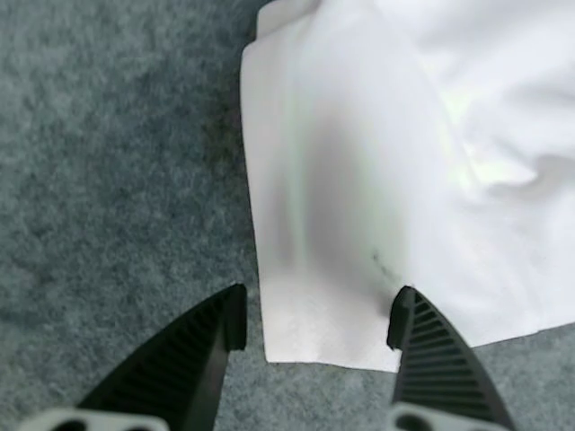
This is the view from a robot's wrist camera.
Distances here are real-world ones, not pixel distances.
Q: For the log: distance between the spot at pixel [267, 223] and the spot at pixel [128, 48]?
A: That's roughly 7.7 cm.
Q: Camera distance of the spot at pixel [128, 48]?
A: Close to 14.2 cm.
Q: Say the depth of the spot at pixel [267, 223].
A: It's roughly 14.3 cm from the lens.
Q: Could you estimate how far the spot at pixel [566, 154] is from the camera?
A: About 16.0 cm from the camera.
Q: Please report the distance between the lens and the spot at pixel [526, 308].
A: It's roughly 15.9 cm from the lens.
Q: Please tell me the depth of the spot at pixel [532, 241] as seen from the camera.
A: 15.8 cm, roughly.
Q: Can you estimate how far the spot at pixel [566, 154] is from the spot at pixel [371, 153]?
A: That's roughly 8.1 cm.
Q: Could you estimate how far the spot at pixel [371, 153] is from the camera?
A: Its depth is about 14.4 cm.
